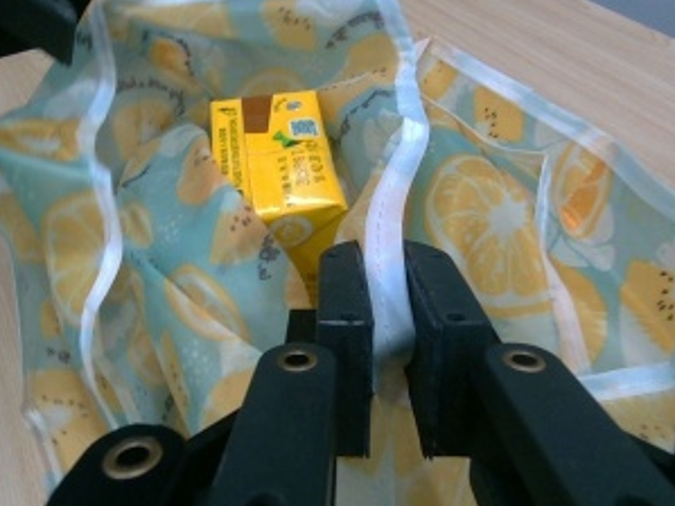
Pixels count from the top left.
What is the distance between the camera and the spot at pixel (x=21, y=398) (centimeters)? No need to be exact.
22 centimeters
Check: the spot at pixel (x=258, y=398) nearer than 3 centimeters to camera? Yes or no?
no
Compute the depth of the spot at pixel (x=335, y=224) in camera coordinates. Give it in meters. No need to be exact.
0.15 meters
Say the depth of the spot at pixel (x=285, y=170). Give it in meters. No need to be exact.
0.16 meters
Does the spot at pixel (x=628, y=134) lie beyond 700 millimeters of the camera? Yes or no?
no
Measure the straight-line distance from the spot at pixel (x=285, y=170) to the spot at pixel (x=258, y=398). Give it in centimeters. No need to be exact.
11 centimeters
